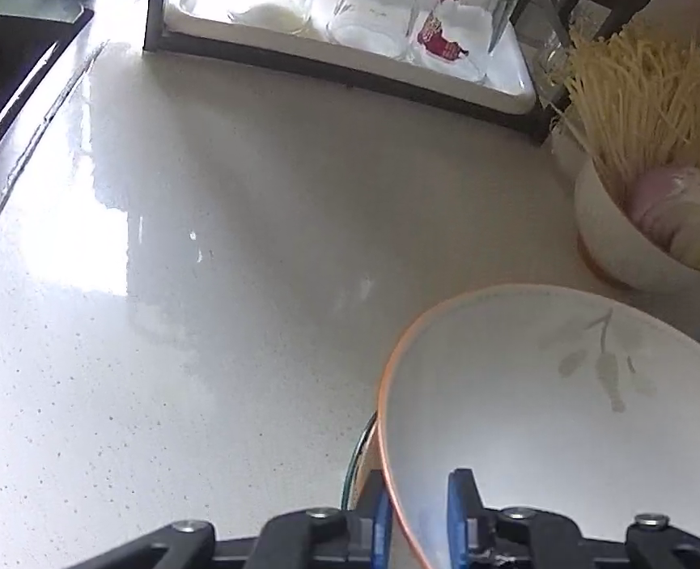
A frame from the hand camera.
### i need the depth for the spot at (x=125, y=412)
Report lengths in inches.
9.3

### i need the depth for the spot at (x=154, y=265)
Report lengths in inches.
11.0

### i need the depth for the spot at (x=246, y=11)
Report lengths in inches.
15.8

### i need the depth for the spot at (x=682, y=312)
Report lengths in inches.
14.9

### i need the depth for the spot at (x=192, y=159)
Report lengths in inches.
12.8

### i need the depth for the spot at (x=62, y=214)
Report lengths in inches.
11.1

